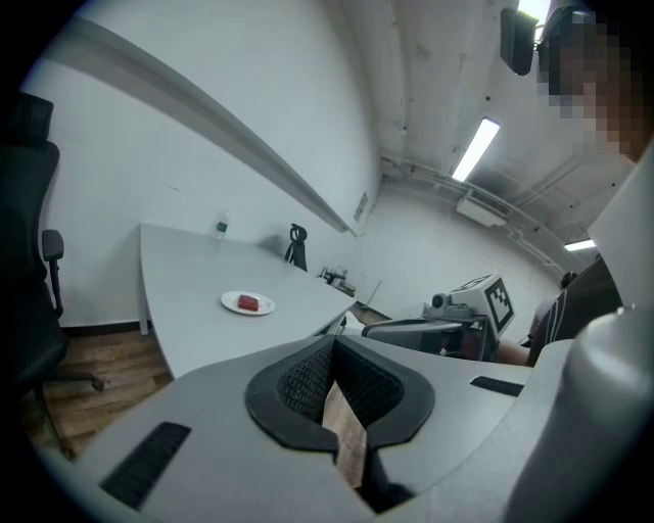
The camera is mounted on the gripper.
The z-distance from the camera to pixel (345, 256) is 336.9 centimetres.
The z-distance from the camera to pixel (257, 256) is 99.5 centimetres.
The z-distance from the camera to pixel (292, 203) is 150.7 centimetres.
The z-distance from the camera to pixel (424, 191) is 293.7 centimetres.
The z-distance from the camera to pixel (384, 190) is 327.9 centimetres.
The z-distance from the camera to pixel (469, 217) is 244.3 centimetres.
